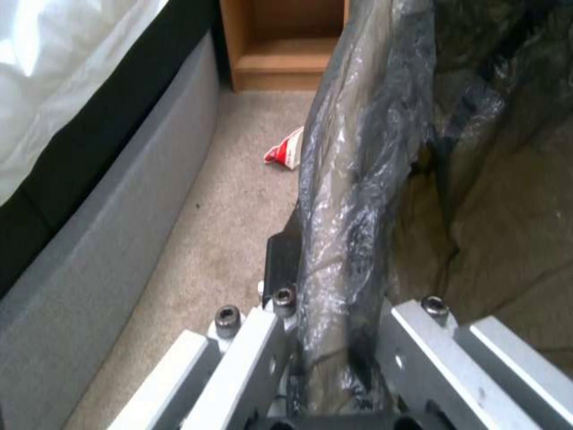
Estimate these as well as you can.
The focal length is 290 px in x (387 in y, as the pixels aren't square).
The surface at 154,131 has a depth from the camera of 60 centimeters.
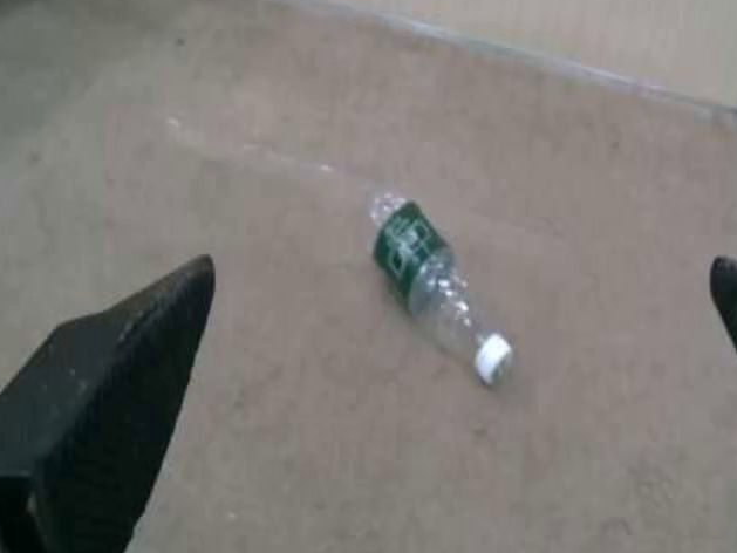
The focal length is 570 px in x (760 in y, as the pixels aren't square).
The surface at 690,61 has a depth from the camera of 96 centimeters.
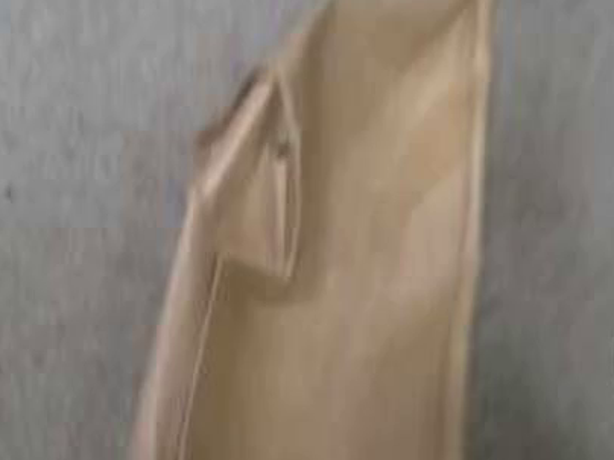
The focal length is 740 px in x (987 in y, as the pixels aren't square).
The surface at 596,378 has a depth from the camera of 18 centimeters.
